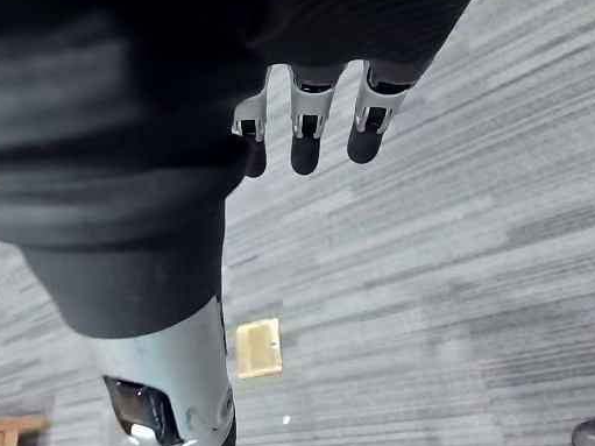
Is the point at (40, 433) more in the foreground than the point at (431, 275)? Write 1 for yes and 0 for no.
0
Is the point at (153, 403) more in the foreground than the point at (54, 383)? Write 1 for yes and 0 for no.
1
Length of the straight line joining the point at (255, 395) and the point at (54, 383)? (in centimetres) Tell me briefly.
That's roughly 83.6 centimeters.
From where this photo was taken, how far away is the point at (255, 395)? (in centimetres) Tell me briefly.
It's about 71.5 centimeters away.
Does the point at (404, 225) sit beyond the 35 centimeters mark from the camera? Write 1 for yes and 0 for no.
1
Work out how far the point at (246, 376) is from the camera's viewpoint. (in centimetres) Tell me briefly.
73.8 centimeters.
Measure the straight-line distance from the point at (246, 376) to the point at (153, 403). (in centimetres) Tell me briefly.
Roughly 74.8 centimeters.
